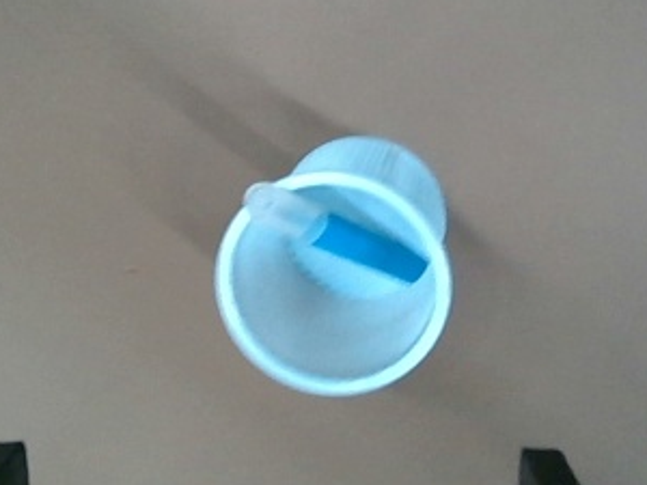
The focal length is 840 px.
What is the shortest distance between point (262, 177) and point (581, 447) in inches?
8.34

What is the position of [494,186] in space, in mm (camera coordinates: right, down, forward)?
(82, -27, 397)

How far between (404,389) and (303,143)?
13.7cm

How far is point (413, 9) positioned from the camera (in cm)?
37.8

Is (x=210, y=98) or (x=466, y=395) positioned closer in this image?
(x=210, y=98)

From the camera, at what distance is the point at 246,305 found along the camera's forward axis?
13.59 inches

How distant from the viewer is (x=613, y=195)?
1.280 ft

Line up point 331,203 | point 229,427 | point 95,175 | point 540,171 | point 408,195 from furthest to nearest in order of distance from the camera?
point 229,427, point 95,175, point 540,171, point 331,203, point 408,195

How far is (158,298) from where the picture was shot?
1.453 ft

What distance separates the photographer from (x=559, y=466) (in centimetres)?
14.1

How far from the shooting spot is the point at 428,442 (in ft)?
1.46

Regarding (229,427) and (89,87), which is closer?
(89,87)

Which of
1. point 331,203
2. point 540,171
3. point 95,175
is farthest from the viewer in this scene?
point 95,175

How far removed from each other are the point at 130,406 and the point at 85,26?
204 mm

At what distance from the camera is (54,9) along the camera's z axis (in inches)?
15.89

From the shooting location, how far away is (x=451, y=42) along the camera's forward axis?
1.245 feet

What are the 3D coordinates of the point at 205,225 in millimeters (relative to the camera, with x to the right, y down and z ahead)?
(-60, -9, 426)

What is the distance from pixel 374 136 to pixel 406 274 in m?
0.07

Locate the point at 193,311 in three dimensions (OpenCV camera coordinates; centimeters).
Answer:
(-6.8, 3.5, 44.2)

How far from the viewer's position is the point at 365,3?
1.247 feet

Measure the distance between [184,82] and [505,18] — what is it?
157mm

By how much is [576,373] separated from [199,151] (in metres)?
0.22

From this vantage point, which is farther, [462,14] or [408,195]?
[462,14]
